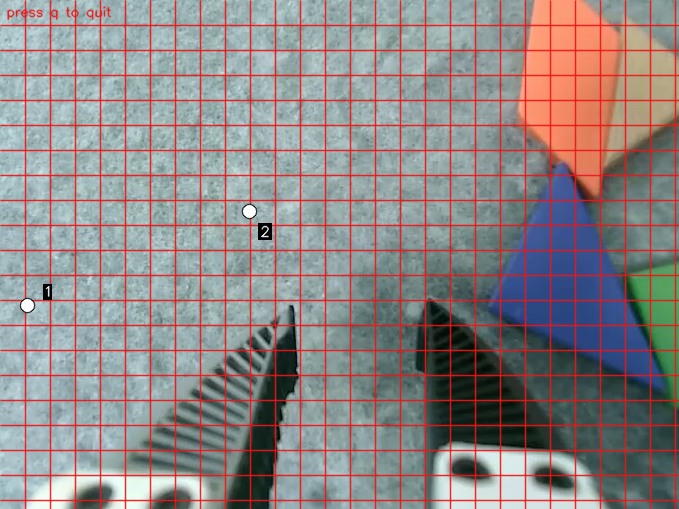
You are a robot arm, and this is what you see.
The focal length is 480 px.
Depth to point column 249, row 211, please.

Roughly 0.167 m

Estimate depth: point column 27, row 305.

Roughly 0.189 m

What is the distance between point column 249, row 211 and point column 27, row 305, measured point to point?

Roughly 0.099 m

